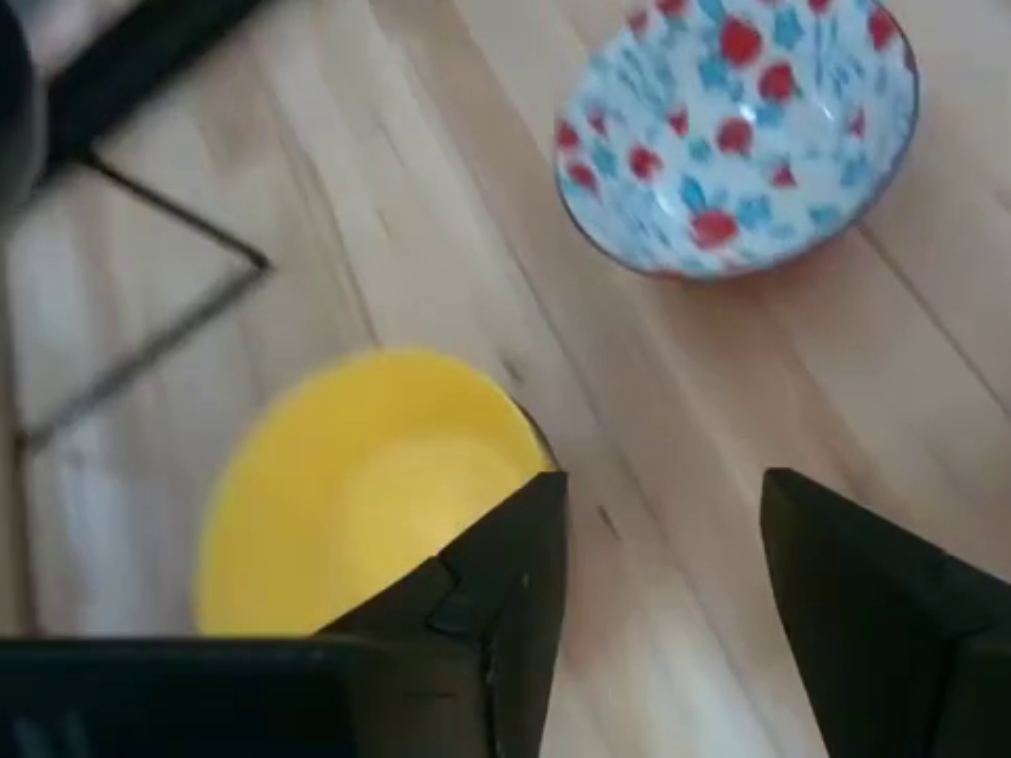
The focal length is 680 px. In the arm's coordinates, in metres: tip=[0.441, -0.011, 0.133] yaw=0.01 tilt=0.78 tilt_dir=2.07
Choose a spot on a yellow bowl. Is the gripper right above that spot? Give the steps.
Yellow bowl: at (390, 449)
Spot straight below the gripper: (816, 562)
Error right in the image ≈ -0.145 m
Error up in the image ≈ 0.041 m
Image right, in the arm's axes = (cos(yaw), sin(yaw)) = (cos(0.01), sin(0.01)) = (1.000, 0.010)
Image up, in the arm's axes = (-sin(yaw), cos(yaw)) = (-0.010, 1.000)
Move = error right · image right + error up · image up = -0.145 · (1.000, 0.010) + 0.041 · (-0.010, 1.000) = (-0.145, 0.040) m
Target = tip + move = (0.441, -0.011) + (-0.145, 0.040) = (0.296, 0.029) m
Distance to move = √((-0.145)² + 0.040²) = 0.150 m
Lined up (within 0.02 m)? 0.150 ≥ 0.02, so no
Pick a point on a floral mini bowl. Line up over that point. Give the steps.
Floral mini bowl: at (738, 123)
Spot straight below the gripper: (816, 562)
Error right in the image ≈ -0.011 m
Error up in the image ≈ 0.169 m
Image right, in the arm's axes = (cos(yaw), sin(yaw)) = (cos(0.01), sin(0.01)) = (1.000, 0.010)
Image up, in the arm's axes = (-sin(yaw), cos(yaw)) = (-0.010, 1.000)
Move = error right · image right + error up · image up = -0.011 · (1.000, 0.010) + 0.169 · (-0.010, 1.000) = (-0.013, 0.169) m
Target = tip + move = (0.441, -0.011) + (-0.013, 0.169) = (0.428, 0.158) m
Distance to move = √((-0.013)² + 0.169²) = 0.169 m
Lined up before moving (within 0.02 m)? 0.169 ≥ 0.02, so no
